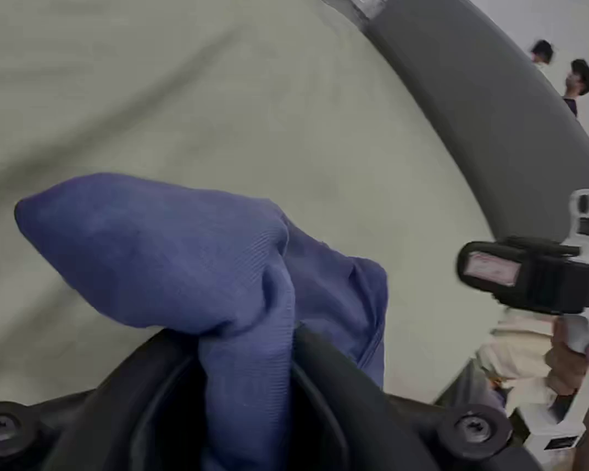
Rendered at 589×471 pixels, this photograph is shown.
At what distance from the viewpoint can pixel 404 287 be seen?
1.315 ft

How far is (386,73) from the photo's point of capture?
1.077 meters

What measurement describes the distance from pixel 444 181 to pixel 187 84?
0.736 meters

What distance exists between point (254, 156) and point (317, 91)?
0.888ft

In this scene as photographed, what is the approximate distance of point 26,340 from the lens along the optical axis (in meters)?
0.121

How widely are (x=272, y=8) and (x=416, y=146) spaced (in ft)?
1.681

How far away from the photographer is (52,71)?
17.8 cm

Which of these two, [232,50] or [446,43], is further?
[446,43]

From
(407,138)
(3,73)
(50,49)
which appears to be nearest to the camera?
(3,73)

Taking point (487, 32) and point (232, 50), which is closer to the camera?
point (232, 50)

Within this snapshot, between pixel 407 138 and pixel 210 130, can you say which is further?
pixel 407 138

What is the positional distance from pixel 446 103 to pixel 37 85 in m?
1.353

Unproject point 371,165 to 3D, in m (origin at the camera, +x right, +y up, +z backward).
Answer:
(0.128, 0.110, -0.498)

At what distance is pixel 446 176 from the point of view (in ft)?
2.832

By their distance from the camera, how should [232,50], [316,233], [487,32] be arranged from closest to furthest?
[316,233]
[232,50]
[487,32]

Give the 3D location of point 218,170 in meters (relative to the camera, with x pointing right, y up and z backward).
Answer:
(-0.066, 0.056, -0.266)

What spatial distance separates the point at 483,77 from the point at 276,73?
40.97 inches

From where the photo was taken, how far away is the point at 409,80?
1.248 m

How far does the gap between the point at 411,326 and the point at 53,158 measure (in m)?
0.412

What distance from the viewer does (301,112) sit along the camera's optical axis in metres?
0.423

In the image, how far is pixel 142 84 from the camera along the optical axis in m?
0.243

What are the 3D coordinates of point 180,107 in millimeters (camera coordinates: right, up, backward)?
(-108, 121, -266)

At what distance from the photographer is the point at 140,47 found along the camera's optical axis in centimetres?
26.1
